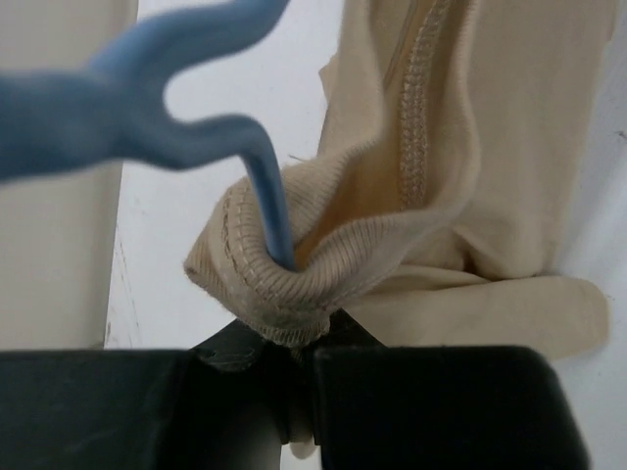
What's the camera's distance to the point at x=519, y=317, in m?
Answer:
Looking through the camera, the point at x=519, y=317 is about 0.247 m away.
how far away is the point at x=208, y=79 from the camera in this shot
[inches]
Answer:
The point at x=208, y=79 sits 16.3 in from the camera.
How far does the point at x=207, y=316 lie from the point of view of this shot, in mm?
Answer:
In camera coordinates, the point at x=207, y=316 has a depth of 473 mm.
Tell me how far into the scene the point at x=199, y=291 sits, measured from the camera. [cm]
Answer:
In this image, the depth of the point at x=199, y=291 is roughly 47.4 cm.
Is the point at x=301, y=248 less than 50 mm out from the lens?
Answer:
No.
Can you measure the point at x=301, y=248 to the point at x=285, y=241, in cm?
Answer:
The point at x=301, y=248 and the point at x=285, y=241 sit about 0.5 cm from each other.
